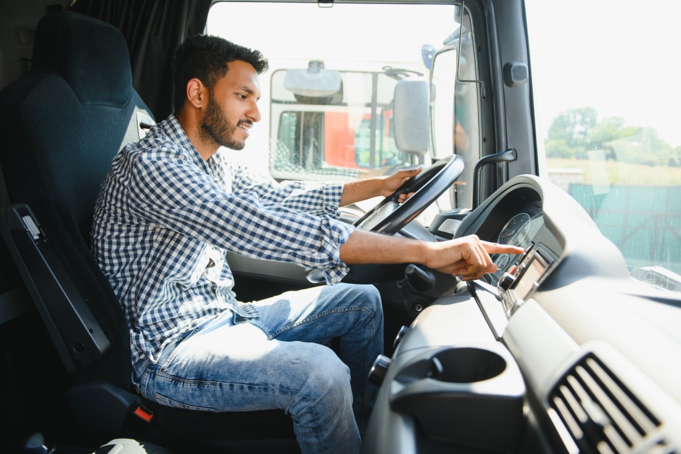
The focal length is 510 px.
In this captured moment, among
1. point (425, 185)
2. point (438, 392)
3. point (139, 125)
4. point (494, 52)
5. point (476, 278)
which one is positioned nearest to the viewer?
point (438, 392)

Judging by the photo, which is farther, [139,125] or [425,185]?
[139,125]

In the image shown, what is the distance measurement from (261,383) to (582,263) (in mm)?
718

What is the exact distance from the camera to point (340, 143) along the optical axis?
2488mm

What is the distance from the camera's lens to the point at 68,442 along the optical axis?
1.47 m

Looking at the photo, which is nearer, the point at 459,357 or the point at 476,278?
the point at 459,357

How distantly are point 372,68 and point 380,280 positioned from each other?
1138mm

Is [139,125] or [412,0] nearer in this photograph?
[139,125]

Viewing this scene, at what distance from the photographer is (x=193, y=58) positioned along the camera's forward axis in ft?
5.25

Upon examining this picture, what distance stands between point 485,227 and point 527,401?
0.77 m

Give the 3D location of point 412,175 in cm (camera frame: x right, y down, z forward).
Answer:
(25, -18, 175)

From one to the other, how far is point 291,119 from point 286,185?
687 mm

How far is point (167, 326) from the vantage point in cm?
130

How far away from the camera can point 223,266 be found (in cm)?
160

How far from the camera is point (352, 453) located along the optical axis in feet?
3.88

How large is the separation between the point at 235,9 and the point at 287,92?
0.44 meters

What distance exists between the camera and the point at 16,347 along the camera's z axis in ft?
4.48

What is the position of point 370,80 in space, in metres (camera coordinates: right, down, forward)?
(0.14, -0.69, 2.39)

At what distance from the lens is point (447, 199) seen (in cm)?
244

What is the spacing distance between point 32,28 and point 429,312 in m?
1.96

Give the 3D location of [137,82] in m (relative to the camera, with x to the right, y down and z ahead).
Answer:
(-0.94, -0.67, 2.36)

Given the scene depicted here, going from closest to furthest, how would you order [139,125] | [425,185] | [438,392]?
[438,392] → [425,185] → [139,125]

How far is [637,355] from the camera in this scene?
0.68 metres
